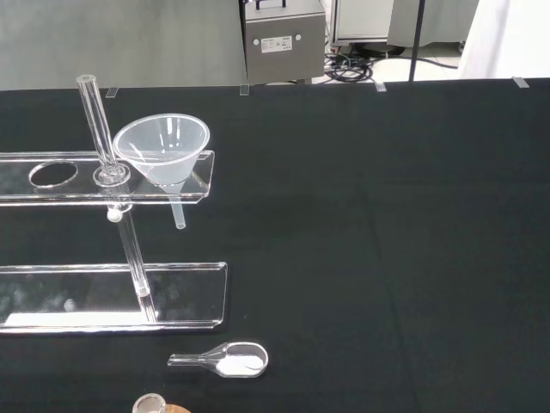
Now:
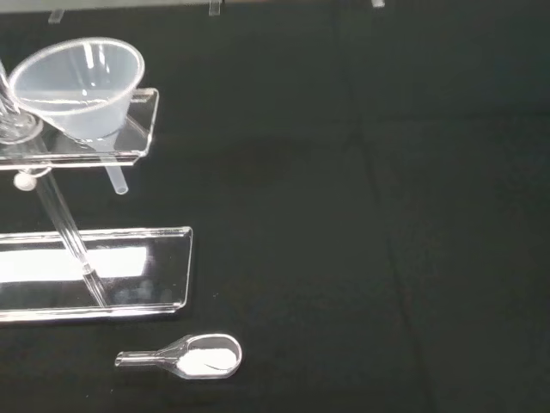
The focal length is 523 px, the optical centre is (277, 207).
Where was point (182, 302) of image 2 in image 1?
[220, 319]
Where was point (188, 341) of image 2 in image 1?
[225, 346]
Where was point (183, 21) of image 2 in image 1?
[219, 100]
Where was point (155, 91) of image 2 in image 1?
[211, 152]
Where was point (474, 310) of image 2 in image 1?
[457, 332]
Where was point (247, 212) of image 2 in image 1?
[272, 252]
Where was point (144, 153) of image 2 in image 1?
[206, 195]
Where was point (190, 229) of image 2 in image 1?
[225, 264]
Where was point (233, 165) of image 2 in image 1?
[260, 215]
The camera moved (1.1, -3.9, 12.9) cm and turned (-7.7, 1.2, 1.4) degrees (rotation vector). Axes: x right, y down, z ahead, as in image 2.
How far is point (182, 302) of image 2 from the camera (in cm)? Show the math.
Match in image 1: (220, 319)
Lens distortion: small
Corrected for the turn = (220, 319) rotated by (7.7, -1.2, -1.4) degrees = (212, 249)
Shift in y = 249 − 302 = -53 px
Pixels from centre = 249 − 207 = 42 px
Depth = (focal length × move down − pixels from centre × move ahead) / shift = (523 × (-3.9) − 42 × 12.9) / (-53) = (-2039.7 − 541.8) / (-53) = -2581.5 / (-53) = 48.7 cm
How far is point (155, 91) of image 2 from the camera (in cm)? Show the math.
Match in image 1: (211, 152)
Lens distortion: small
Corrected for the turn = (211, 152) rotated by (7.7, -1.2, -1.4) degrees = (196, 81)
Shift in x = 196 − 155 = 41 px
Pixels from centre = 196 − 277 = -81 px
Depth = (focal length × move right − pixels from centre × move ahead) / shift = (523 × 1.1 − (-81) × 12.9) / 41 = (575.3 − (-1044.9)) / 41 = 1620.2 / 41 = 39.5 cm
